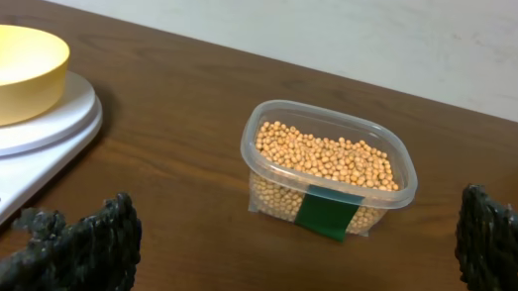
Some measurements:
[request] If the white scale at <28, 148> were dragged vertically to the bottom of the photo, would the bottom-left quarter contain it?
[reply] yes
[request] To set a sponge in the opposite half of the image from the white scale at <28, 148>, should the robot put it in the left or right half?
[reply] right
